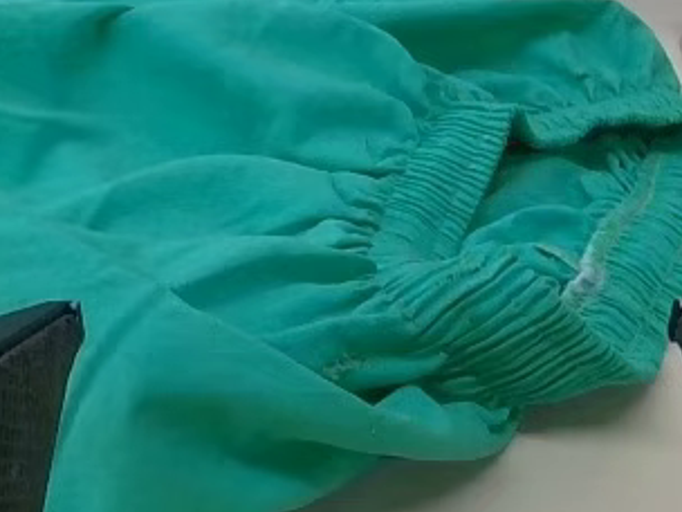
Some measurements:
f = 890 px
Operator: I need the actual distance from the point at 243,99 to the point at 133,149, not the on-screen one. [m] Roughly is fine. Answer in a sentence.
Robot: The point at 133,149 lies at a distance from the point at 243,99 of about 0.04 metres.
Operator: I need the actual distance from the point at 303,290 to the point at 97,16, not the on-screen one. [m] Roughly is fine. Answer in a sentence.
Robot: The point at 97,16 lies at a distance from the point at 303,290 of about 0.15 metres.
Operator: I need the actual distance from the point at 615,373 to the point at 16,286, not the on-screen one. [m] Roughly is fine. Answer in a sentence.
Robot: The point at 16,286 lies at a distance from the point at 615,373 of about 0.13 metres.
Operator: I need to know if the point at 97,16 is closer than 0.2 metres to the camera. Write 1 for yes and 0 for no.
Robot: 0
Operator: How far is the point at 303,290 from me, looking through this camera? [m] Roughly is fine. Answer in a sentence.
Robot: The point at 303,290 lies at roughly 0.20 metres from the camera.
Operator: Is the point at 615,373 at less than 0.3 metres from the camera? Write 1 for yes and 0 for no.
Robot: 1
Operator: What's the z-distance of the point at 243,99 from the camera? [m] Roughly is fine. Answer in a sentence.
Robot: The scene depth at the point at 243,99 is 0.29 metres.
